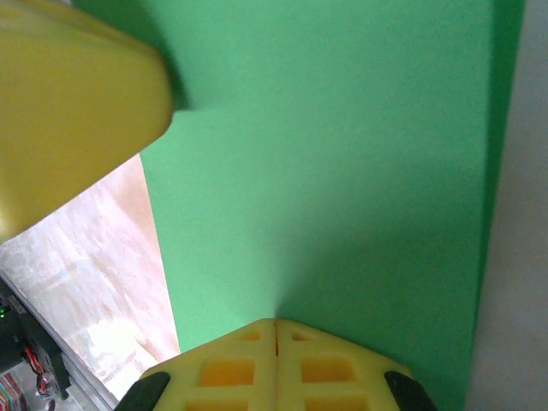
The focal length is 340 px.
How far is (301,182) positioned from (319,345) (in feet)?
0.119

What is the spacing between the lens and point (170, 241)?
0.111 metres

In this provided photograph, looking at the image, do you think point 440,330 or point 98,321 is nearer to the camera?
point 440,330

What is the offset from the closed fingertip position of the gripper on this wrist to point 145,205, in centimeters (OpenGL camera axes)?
(-4.6, 3.7, -2.5)

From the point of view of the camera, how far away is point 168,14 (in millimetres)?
74

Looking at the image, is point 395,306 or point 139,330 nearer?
point 395,306

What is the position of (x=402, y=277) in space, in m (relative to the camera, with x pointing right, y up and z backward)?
(0.024, -0.013, -0.063)

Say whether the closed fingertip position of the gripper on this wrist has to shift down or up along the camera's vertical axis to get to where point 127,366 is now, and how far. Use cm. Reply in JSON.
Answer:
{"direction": "down", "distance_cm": 5.5}

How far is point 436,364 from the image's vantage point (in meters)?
0.064

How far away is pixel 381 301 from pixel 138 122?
5.9cm

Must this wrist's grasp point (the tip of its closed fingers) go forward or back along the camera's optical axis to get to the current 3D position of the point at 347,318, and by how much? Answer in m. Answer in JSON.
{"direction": "back", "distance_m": 0.019}

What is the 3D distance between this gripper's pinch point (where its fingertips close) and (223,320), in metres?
0.021

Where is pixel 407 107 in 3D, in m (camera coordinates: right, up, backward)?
(0.021, 0.016, -0.052)

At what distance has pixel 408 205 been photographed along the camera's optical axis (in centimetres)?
5.8

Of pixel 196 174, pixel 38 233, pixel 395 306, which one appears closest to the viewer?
pixel 395 306

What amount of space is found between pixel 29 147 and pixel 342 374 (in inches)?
2.80

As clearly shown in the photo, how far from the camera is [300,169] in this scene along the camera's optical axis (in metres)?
0.069

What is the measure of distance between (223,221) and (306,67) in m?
0.045

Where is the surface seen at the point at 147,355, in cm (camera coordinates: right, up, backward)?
(-6.2, -7.2, -16.5)

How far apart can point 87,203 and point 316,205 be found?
126 mm

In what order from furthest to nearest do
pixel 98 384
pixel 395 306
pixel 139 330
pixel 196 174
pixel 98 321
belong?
1. pixel 98 384
2. pixel 98 321
3. pixel 139 330
4. pixel 196 174
5. pixel 395 306

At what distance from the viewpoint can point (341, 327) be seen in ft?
0.252

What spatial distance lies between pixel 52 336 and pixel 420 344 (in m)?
0.358

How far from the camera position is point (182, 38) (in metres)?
0.074

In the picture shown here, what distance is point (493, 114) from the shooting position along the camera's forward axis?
0.152ft

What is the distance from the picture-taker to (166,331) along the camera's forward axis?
142 mm

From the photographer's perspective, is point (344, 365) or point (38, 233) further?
point (38, 233)
